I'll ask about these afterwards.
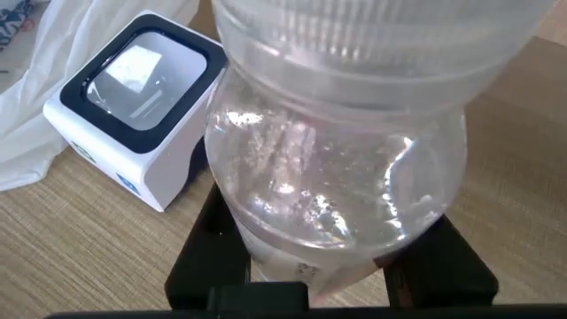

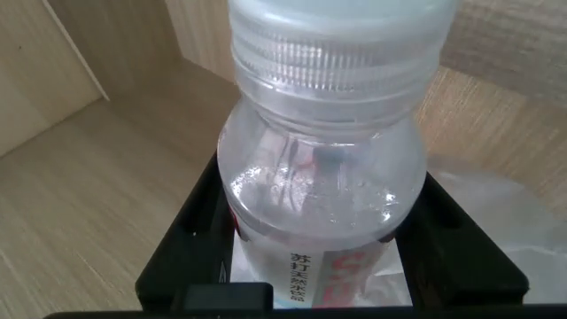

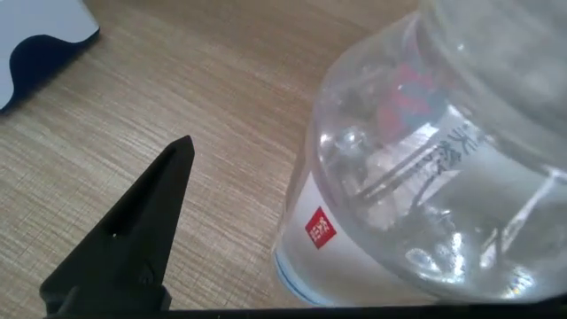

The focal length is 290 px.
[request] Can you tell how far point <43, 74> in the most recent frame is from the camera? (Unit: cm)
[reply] 21.7
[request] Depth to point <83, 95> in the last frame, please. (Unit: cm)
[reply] 22.0
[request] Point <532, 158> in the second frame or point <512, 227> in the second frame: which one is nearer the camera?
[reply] point <532, 158> in the second frame
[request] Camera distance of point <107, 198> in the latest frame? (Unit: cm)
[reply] 19.3
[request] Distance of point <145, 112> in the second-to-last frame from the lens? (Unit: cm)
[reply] 41.7
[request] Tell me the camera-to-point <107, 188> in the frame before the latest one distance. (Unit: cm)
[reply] 33.9
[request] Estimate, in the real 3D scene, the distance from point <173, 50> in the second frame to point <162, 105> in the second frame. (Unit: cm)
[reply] 12.2
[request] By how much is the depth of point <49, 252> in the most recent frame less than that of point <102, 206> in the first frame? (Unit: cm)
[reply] 3.4
